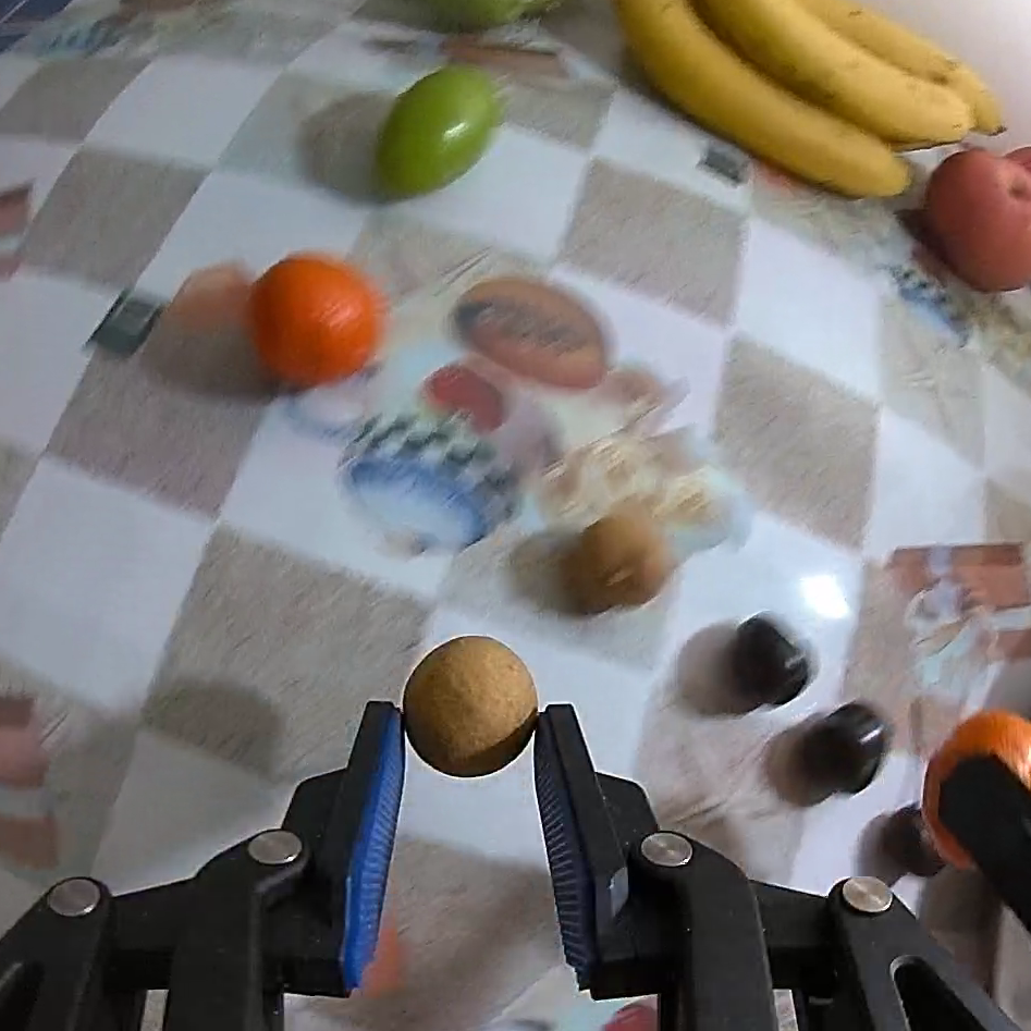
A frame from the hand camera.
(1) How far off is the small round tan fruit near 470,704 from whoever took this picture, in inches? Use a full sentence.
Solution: In this image, the depth of the small round tan fruit near 470,704 is roughly 4.6 inches.
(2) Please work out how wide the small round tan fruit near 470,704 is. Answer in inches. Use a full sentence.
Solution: The physical width of the small round tan fruit near 470,704 comes out to 1.0 inches.
